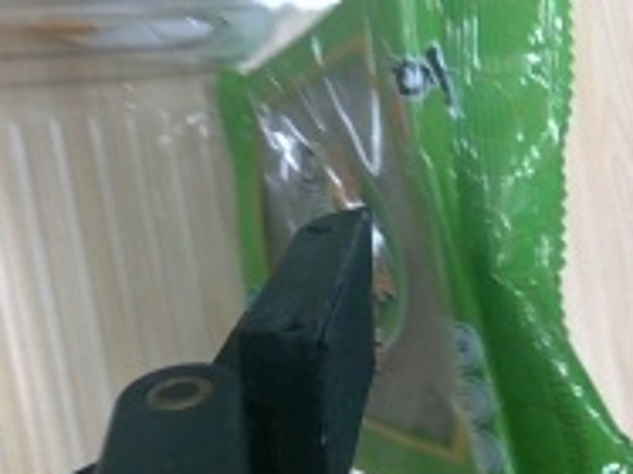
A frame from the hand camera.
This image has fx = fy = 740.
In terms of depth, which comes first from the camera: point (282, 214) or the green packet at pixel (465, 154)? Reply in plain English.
Looks like the green packet at pixel (465, 154).
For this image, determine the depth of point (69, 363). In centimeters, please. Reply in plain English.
Depth: 23.5 centimeters.
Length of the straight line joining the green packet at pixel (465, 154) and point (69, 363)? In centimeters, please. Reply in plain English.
Estimated: 15.7 centimeters.
